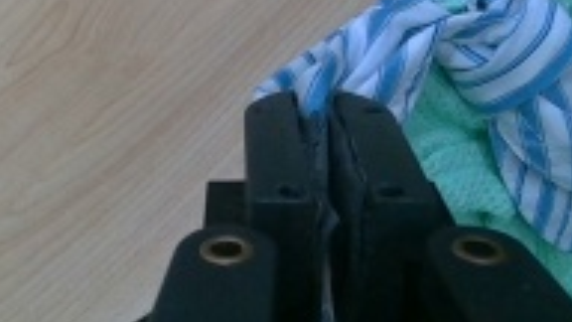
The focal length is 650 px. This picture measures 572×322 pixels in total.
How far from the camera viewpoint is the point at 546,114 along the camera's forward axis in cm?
11.5

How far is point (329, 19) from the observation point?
24.8 cm

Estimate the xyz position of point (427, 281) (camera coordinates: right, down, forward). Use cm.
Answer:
(1.5, 1.2, 6.9)

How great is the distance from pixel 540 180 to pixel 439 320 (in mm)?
72

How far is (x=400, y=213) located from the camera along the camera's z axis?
0.074 metres

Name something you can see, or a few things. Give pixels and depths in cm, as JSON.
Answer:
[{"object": "striped collar", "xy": [388, 46], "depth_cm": 9.9}]

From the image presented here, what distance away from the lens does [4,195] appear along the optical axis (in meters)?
0.233

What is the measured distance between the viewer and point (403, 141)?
8.4cm

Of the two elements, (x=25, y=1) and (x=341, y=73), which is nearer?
(x=341, y=73)

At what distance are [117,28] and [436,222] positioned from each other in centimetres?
20.7

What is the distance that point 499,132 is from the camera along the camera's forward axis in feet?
0.399

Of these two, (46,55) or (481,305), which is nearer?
(481,305)

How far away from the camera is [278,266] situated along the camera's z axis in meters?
0.070

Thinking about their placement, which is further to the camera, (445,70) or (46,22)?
(46,22)

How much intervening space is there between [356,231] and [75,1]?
0.217 metres

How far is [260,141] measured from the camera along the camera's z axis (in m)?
0.087

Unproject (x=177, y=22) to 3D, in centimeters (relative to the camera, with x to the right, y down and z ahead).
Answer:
(-4.4, -5.5, 25.2)
